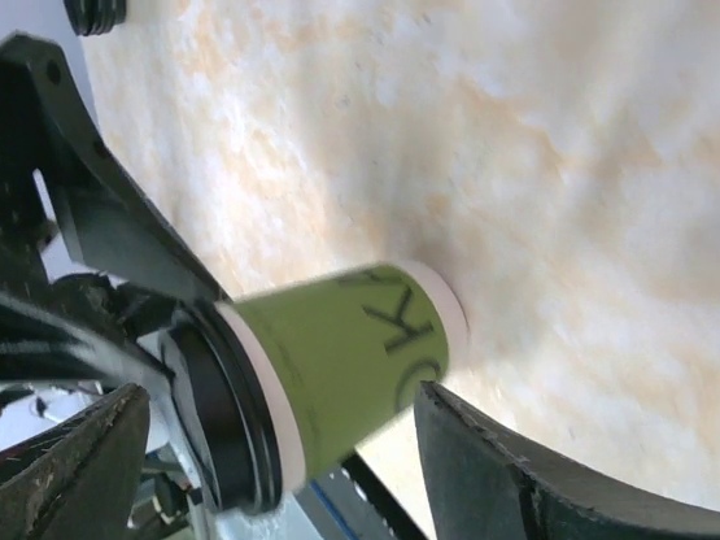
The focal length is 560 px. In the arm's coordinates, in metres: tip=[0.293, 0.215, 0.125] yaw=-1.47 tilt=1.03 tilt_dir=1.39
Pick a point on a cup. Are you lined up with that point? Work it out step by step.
Cup: at (301, 362)
Going straight down, the gripper lands at: (555, 275)
Offset right in the image: about -0.034 m
Offset up in the image: about -0.027 m
Image right, in the arm's axes = (cos(yaw), sin(yaw)) = (cos(-1.47), sin(-1.47)) = (0.101, -0.995)
Image up, in the arm's axes = (-sin(yaw), cos(yaw)) = (0.995, 0.101)
Move = offset right * image right + offset up * image up = -0.034 * (0.101, -0.995) + (-0.027) * (0.995, 0.101) = (-0.030, 0.031) m
Goal = tip + move = (0.293, 0.215) + (-0.030, 0.031) = (0.263, 0.246) m
Distance to move = sqrt((-0.030)^2 + 0.031^2) = 0.043 m
Lined up (within 0.02 m)? 0.043 >= 0.02, so no
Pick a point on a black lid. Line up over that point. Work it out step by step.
Black lid: at (221, 408)
Going straight down, the gripper lands at: (555, 275)
Offset right in the image: about -0.032 m
Offset up in the image: about -0.031 m
Image right, in the arm's axes = (cos(yaw), sin(yaw)) = (cos(-1.47), sin(-1.47)) = (0.101, -0.995)
Image up, in the arm's axes = (-sin(yaw), cos(yaw)) = (0.995, 0.101)
Move = offset right * image right + offset up * image up = -0.032 * (0.101, -0.995) + (-0.031) * (0.995, 0.101) = (-0.034, 0.029) m
Goal = tip + move = (0.293, 0.215) + (-0.034, 0.029) = (0.259, 0.244) m
Distance to move = sqrt((-0.034)^2 + 0.029^2) = 0.045 m
Lined up before the move (within 0.02 m)? 0.045 >= 0.02, so no
